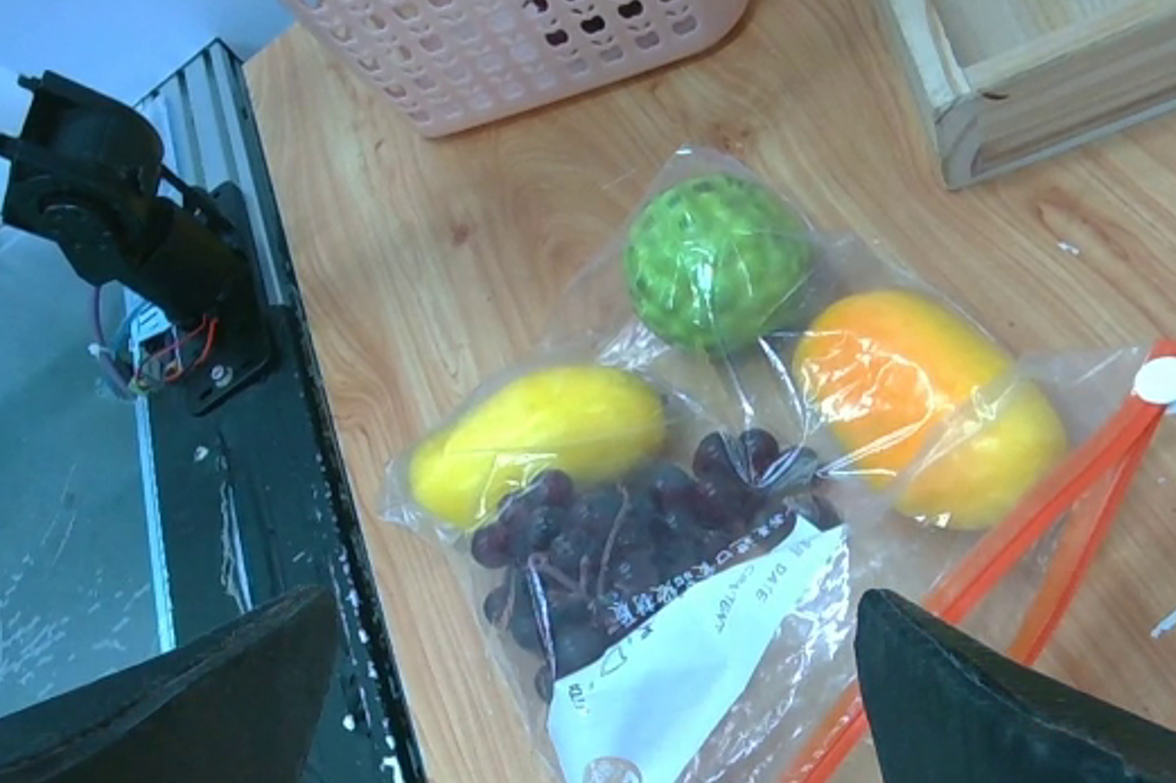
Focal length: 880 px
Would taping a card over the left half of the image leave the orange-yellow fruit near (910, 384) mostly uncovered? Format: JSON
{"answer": "yes"}

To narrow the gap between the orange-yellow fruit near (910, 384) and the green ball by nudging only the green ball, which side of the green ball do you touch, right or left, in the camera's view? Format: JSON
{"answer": "left"}

